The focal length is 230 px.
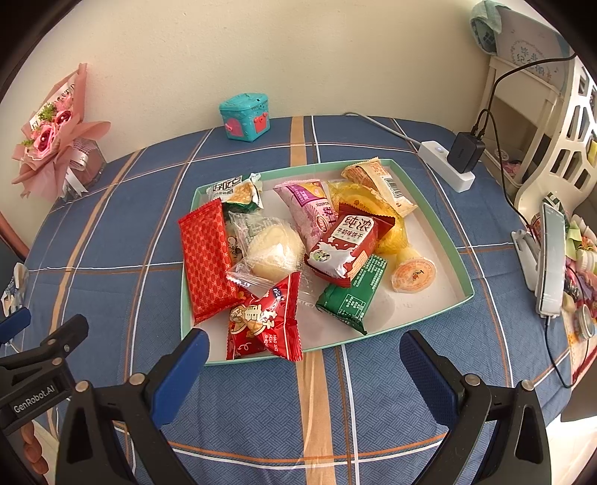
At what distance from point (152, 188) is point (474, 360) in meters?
0.557

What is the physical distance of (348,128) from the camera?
0.415 meters

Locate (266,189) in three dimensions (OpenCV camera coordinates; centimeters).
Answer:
(-5.1, -10.4, 31.3)

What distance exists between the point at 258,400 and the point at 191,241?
6.83 inches

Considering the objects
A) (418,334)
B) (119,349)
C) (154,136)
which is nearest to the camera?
(418,334)

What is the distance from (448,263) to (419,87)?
0.468 m

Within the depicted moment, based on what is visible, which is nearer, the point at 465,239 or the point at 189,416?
the point at 189,416

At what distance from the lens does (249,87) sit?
1.288ft

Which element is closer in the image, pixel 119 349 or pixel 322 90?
pixel 119 349

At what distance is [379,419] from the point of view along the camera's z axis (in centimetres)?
16.4

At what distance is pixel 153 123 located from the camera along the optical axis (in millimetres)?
416

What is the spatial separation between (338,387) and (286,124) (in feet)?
1.615

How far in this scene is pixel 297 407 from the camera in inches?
6.95

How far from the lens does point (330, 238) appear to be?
0.689 feet

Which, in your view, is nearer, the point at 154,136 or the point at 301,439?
the point at 301,439

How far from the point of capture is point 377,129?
419 mm

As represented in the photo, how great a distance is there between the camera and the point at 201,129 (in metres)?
0.461

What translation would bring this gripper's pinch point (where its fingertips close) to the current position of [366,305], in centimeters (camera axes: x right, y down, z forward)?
(5.7, 0.2, 6.8)

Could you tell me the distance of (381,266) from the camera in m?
0.213

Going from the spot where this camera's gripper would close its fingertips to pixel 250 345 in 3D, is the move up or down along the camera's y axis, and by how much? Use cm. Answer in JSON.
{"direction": "down", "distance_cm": 3.6}

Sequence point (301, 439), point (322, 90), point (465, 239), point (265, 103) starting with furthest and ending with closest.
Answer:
point (322, 90) > point (265, 103) > point (465, 239) > point (301, 439)

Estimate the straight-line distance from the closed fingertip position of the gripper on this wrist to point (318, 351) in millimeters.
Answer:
89

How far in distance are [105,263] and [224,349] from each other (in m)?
0.260

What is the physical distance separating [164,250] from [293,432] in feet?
0.883

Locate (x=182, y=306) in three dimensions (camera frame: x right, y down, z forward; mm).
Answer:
(-116, 42, 199)

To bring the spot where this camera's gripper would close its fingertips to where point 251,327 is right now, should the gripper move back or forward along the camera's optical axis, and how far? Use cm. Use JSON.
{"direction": "forward", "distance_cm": 4.1}

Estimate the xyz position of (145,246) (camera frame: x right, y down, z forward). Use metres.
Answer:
(-0.230, -0.025, 0.280)
